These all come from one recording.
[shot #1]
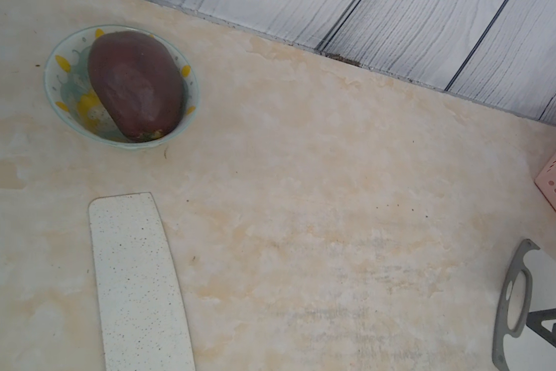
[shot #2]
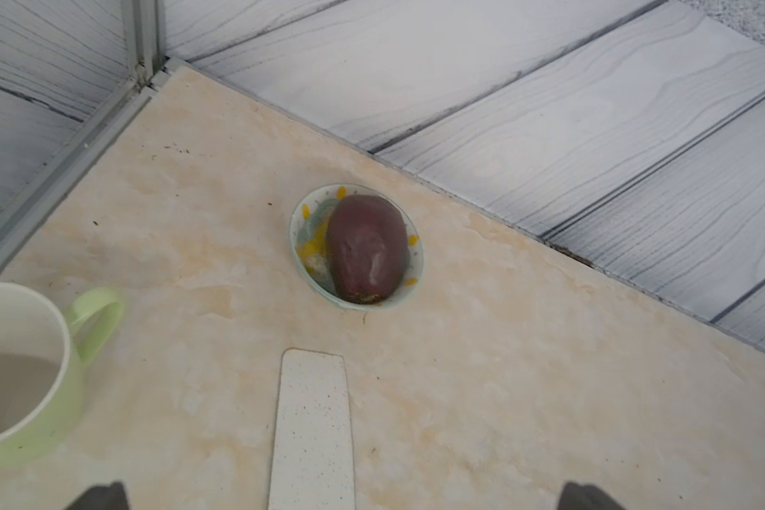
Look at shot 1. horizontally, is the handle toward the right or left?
right
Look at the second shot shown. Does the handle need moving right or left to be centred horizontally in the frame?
right
